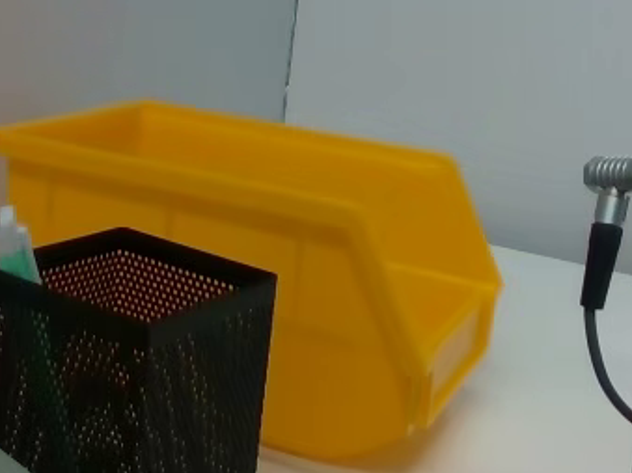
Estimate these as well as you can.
Could you work out the distance between the point at (x=616, y=69) and the point at (x=521, y=127)?
a. 0.084 m b. 0.152 m
a
what is distance between the point at (x=506, y=265) and the point at (x=172, y=127)
a. 0.648 m b. 1.324 m c. 0.317 m d. 2.705 m
c
Estimate depth: the point at (x=77, y=213).
a. 0.510 m b. 1.007 m
a
Distance from the point at (x=437, y=311) to the point at (x=15, y=151)?
a. 0.948 m b. 0.458 m c. 0.221 m
c
If I'm looking through this camera, how far away is the point at (x=172, y=127)?
a. 0.375 m b. 1.044 m c. 0.626 m
c
